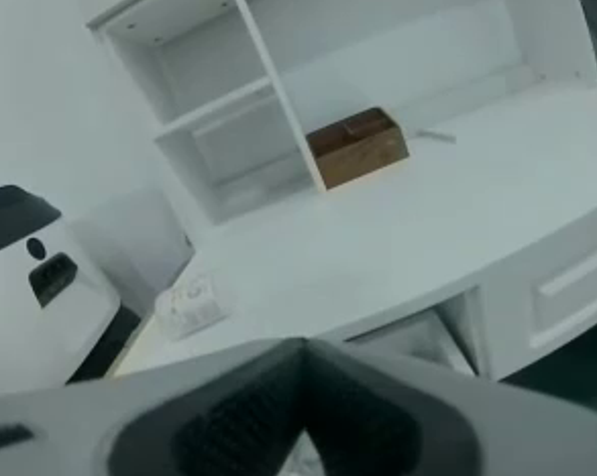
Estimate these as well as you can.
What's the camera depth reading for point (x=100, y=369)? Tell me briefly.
Maybe 60.9 centimetres.
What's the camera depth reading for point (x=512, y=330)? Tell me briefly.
Maybe 26.1 centimetres.
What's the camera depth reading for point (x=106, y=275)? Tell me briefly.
Maybe 93.9 centimetres.
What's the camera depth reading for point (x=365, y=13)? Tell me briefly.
Maybe 63.0 centimetres.
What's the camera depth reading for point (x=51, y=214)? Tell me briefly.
Maybe 66.5 centimetres.
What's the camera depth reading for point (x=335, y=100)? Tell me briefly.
Maybe 72.2 centimetres.
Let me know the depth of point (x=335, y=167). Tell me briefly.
Roughly 60.8 centimetres.
